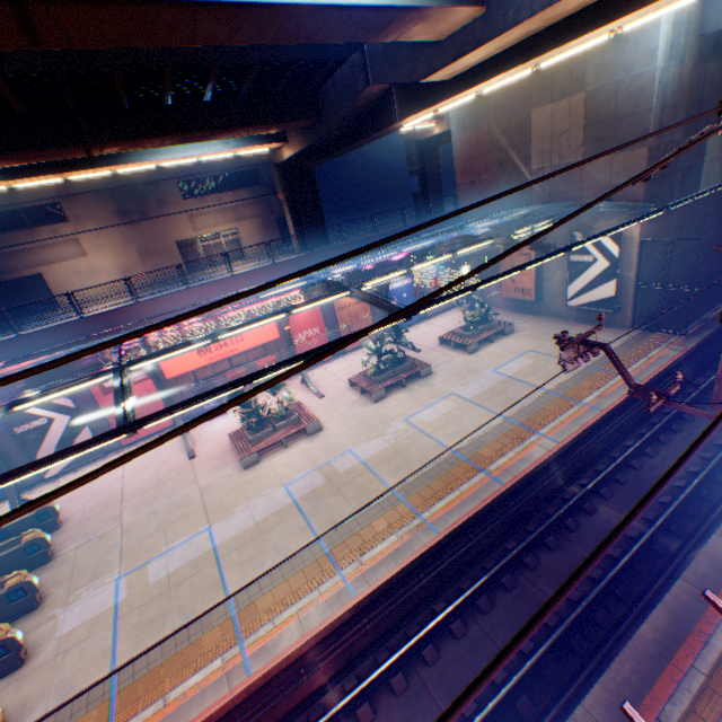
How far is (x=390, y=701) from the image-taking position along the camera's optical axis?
8680 millimetres

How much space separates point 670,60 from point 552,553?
69.5 ft

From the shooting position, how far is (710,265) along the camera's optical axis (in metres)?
24.0

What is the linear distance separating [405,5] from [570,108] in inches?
547

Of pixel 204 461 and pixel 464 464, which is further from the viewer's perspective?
pixel 204 461

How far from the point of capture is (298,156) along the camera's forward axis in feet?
82.1

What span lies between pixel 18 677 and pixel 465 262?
2868 cm

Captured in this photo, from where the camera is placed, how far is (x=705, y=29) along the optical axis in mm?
16250

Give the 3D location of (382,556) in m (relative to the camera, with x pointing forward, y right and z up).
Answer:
(10.80, 0.66, -5.85)

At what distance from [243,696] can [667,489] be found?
14.2 metres

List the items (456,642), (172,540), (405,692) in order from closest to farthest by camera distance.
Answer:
(405,692)
(456,642)
(172,540)

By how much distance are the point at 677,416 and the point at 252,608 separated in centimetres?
1767

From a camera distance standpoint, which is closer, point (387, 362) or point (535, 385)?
point (535, 385)

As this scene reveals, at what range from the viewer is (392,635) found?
10.1 metres

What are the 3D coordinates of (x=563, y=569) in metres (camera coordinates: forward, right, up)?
(10.61, 5.95, -6.12)

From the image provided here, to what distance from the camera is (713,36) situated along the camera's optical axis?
55.5 ft

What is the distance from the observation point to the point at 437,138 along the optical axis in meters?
32.8

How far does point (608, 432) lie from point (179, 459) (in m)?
19.2

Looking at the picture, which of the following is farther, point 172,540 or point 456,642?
point 172,540

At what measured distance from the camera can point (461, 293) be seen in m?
10.6

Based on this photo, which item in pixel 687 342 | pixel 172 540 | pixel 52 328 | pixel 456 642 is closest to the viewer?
pixel 456 642

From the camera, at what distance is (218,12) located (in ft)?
25.7

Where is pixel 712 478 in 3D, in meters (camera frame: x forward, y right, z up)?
(12.15, 11.83, -3.97)
